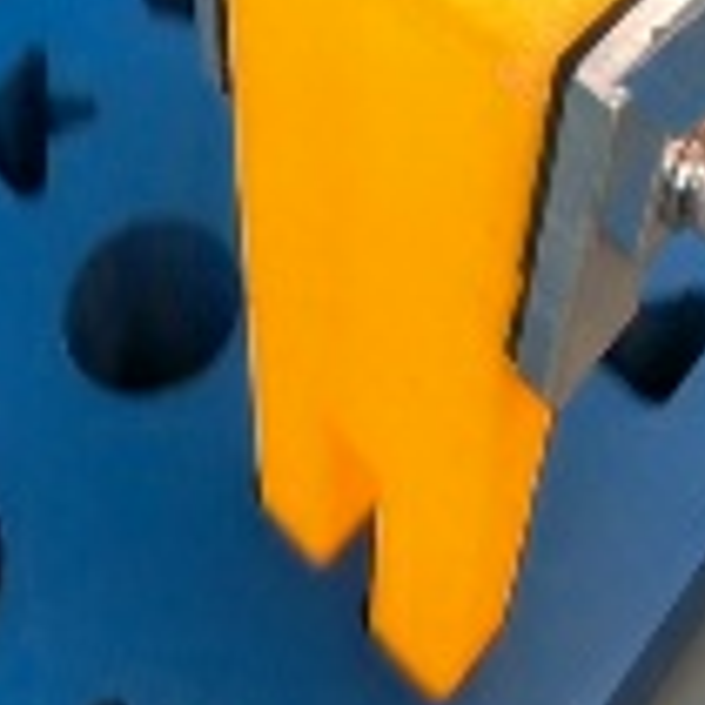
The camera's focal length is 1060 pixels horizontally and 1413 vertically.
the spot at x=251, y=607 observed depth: 0.21 m.
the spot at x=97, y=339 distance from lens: 0.26 m.
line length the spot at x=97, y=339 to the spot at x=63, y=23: 0.07 m.
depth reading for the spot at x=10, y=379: 0.24 m.
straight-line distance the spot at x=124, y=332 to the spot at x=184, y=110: 0.05 m.
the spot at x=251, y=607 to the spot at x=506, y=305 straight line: 0.10 m.
